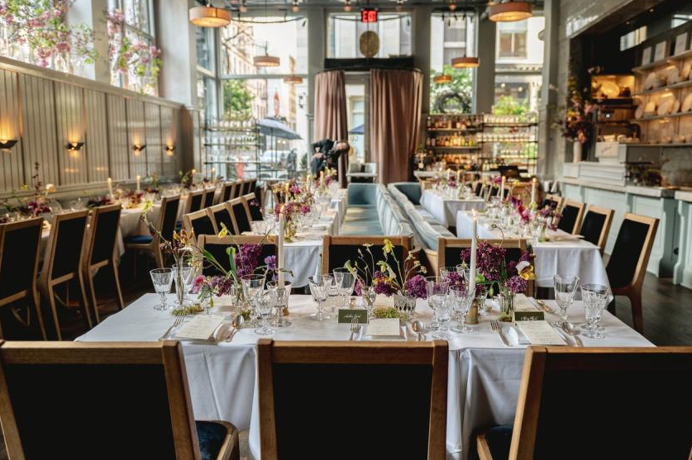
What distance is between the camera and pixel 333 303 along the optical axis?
229cm

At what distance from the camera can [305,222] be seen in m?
4.83

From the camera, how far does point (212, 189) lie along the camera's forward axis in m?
7.67

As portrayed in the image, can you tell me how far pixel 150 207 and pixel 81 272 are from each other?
2148 mm

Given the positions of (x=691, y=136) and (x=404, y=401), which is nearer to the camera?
(x=404, y=401)

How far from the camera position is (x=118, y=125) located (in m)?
9.14

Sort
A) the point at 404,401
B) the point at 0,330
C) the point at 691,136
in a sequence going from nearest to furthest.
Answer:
1. the point at 404,401
2. the point at 0,330
3. the point at 691,136

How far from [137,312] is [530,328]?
1.55 metres

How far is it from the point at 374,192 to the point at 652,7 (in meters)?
5.00

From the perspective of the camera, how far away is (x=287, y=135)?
13.2m

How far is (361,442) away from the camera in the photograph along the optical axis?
53.3 inches

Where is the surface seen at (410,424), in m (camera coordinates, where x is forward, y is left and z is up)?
(1.33, -0.15, -0.47)

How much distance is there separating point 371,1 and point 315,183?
7534mm

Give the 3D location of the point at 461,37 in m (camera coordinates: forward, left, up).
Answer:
(14.03, -2.93, 4.88)

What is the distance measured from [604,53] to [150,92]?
8.59 meters

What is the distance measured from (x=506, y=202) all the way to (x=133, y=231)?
13.1 feet

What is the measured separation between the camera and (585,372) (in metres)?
1.24

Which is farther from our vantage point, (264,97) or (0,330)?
(264,97)

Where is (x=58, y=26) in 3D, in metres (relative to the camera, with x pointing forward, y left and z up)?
(7.33, 3.74, 2.65)

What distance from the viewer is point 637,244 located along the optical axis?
3.93 m

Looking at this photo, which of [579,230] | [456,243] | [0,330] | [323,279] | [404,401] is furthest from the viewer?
[579,230]

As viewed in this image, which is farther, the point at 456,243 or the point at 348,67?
the point at 348,67

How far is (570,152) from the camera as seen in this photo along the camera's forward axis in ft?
33.0
